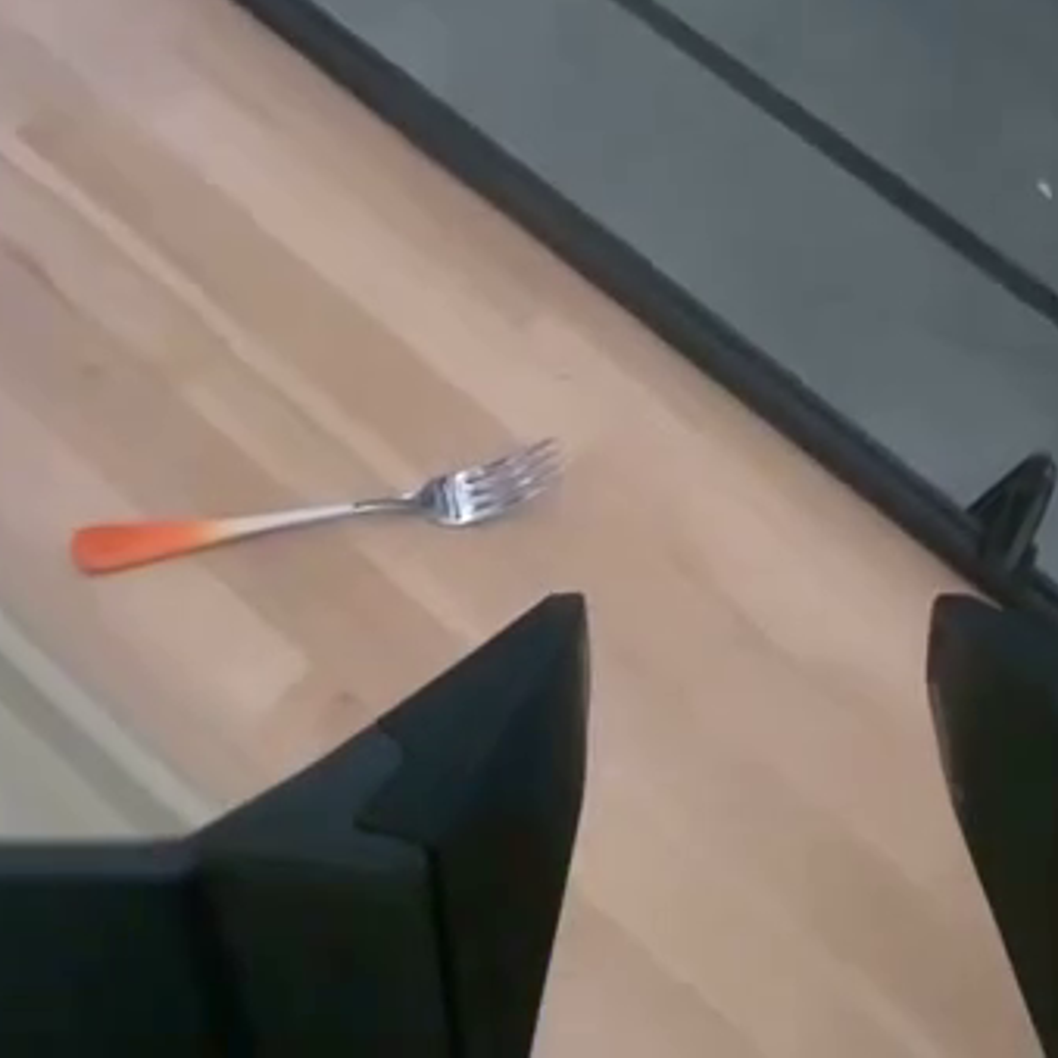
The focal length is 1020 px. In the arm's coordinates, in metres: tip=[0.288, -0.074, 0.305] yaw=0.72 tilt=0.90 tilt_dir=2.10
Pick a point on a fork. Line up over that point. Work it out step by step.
Fork: at (319, 513)
Spot straight below the gripper: (474, 952)
Error right in the picture ~ -0.082 m
Error up in the picture ~ 0.172 m
Picture right, in the arm's axes = (cos(yaw), sin(yaw)) = (cos(0.72), sin(0.72)) = (0.752, 0.659)
Picture up, in the arm's axes = (-sin(yaw), cos(yaw)) = (-0.659, 0.752)
Move = error right * picture right + error up * picture up = -0.082 * (0.752, 0.659) + 0.172 * (-0.659, 0.752) = (-0.175, 0.075) m
New position = tip + move = (0.288, -0.074) + (-0.175, 0.075) = (0.113, 0.001) m
Distance to move = sqrt((-0.175)**2 + 0.075**2) = 0.190 m
Lined up before moving (within 0.02 m)? 0.190 >= 0.02, so no
